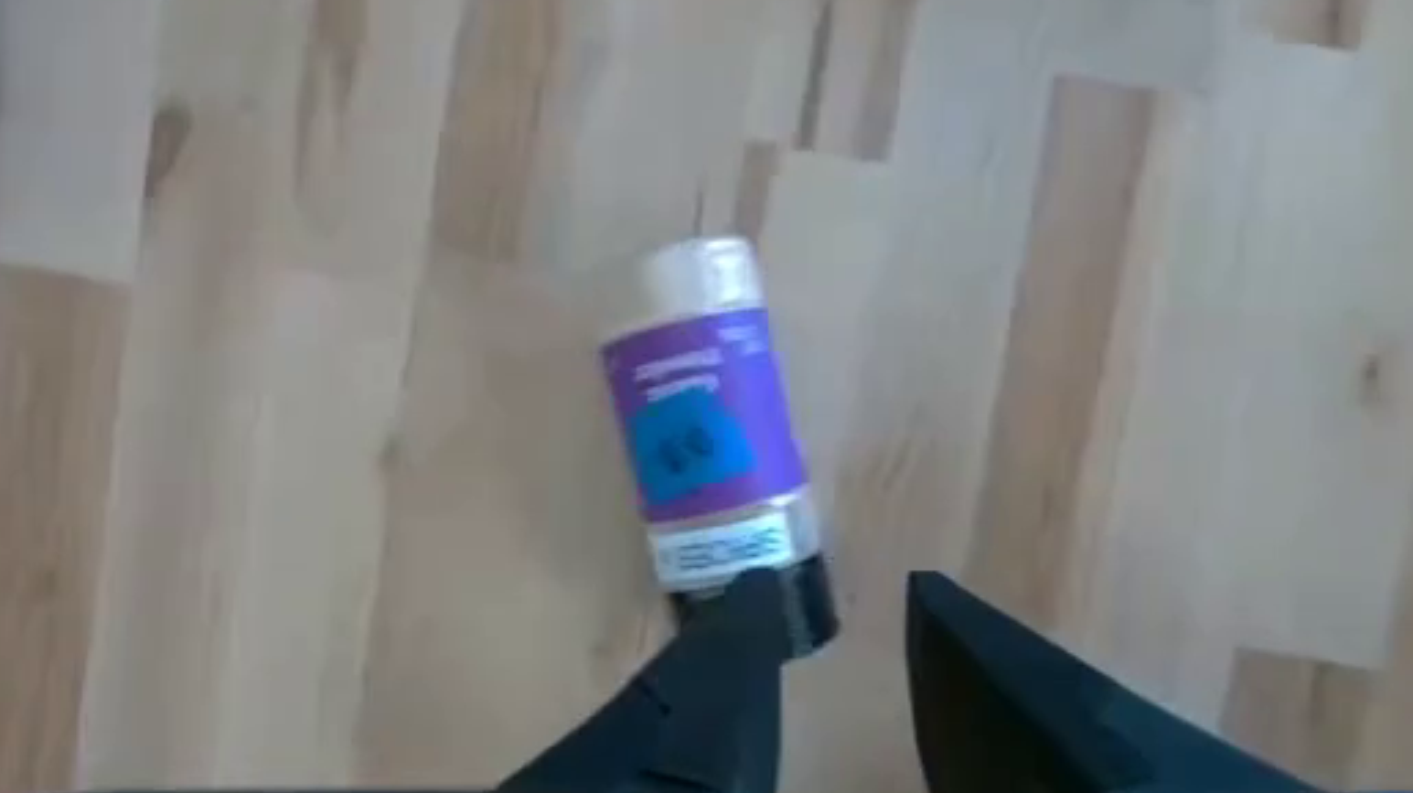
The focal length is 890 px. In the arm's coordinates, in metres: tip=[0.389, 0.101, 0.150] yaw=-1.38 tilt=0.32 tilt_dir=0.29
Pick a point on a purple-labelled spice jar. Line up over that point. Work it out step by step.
Purple-labelled spice jar: pixel (703, 451)
Going straight down, the gripper lands at: (817, 508)
Gap right in the image ~ -0.029 m
Gap up in the image ~ 0.016 m
Image right, in the arm's axes = (cos(yaw), sin(yaw)) = (cos(-1.38), sin(-1.38)) = (0.190, -0.982)
Image up, in the arm's axes = (-sin(yaw), cos(yaw)) = (0.982, 0.190)
Move = gap right * image right + gap up * image up = -0.029 * (0.190, -0.982) + 0.016 * (0.982, 0.190) = (0.010, 0.032) m
New position = tip + move = (0.389, 0.101) + (0.010, 0.032) = (0.399, 0.133) m
Length of the move = sqrt(0.010**2 + 0.032**2) = 0.034 m
Already lined up (within 0.02 m)? 0.034 >= 0.02, so no
